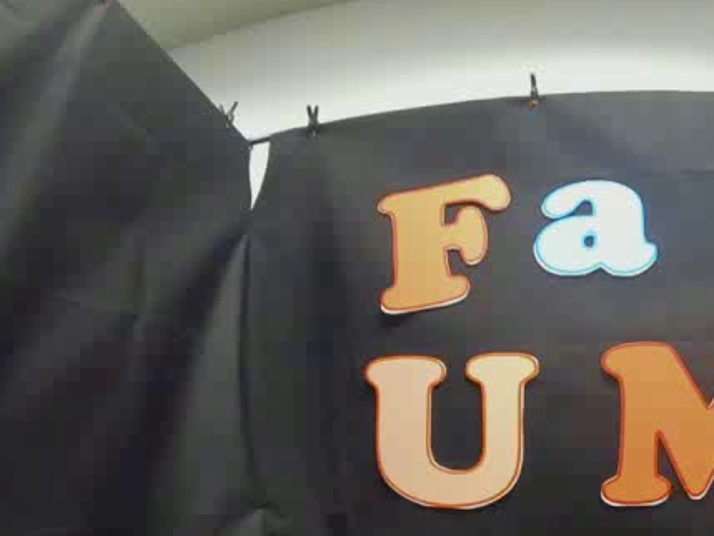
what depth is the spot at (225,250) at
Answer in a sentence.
The spot at (225,250) appears at a camera distance of 1.115 metres.
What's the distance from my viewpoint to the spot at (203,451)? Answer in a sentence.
The range from the camera to the spot at (203,451) is 0.887 metres.
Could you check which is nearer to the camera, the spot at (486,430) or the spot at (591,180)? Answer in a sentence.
Of the spot at (486,430) and the spot at (591,180), the one in front from the camera's view is the spot at (486,430).
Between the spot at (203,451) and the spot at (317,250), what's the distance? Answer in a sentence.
The estimated distance from the spot at (317,250) to the spot at (203,451) is 0.528 metres.
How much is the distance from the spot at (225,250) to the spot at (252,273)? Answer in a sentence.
Measured point to point, the spot at (225,250) and the spot at (252,273) are 0.084 metres apart.
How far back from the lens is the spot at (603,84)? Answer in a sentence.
From where the picture was taken, the spot at (603,84) is about 1.131 metres away.
